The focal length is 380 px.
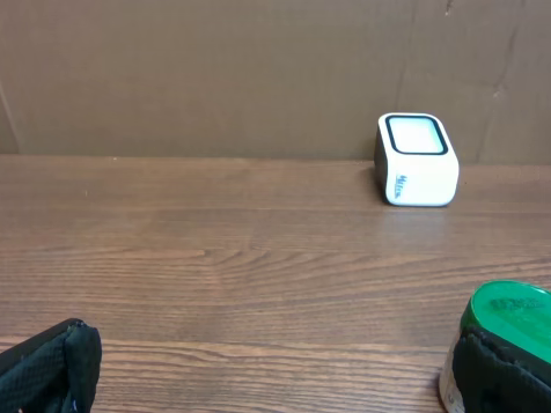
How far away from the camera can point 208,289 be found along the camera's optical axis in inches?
13.98

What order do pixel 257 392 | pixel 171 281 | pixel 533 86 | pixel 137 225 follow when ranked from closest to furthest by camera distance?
pixel 257 392 < pixel 171 281 < pixel 137 225 < pixel 533 86

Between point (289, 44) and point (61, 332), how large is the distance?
0.551m

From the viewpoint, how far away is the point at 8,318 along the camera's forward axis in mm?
319

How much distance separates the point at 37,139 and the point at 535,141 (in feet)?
2.795

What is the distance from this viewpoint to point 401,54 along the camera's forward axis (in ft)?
1.819

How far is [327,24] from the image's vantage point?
21.33 inches

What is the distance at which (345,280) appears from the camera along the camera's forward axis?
1.212 feet

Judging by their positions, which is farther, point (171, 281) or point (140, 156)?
point (140, 156)

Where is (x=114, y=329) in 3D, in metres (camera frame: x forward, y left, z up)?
(0.311, 0.135, -0.103)

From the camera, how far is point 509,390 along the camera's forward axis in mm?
75

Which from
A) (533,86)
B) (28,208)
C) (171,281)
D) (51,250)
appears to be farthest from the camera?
(533,86)

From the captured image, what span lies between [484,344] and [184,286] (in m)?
0.308

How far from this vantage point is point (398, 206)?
0.496 metres

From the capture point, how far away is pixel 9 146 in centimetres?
68.3

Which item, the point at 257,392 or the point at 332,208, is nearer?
the point at 257,392

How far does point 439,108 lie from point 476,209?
0.188 m

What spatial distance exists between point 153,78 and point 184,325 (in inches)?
17.10

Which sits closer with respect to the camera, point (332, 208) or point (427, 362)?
point (427, 362)

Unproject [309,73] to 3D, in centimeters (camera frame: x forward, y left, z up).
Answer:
(57.9, -5.2, 20.4)

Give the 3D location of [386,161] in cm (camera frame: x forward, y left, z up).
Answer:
(49.2, -14.4, 5.9)

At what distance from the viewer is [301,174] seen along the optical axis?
0.578 m

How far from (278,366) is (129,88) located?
1.687ft
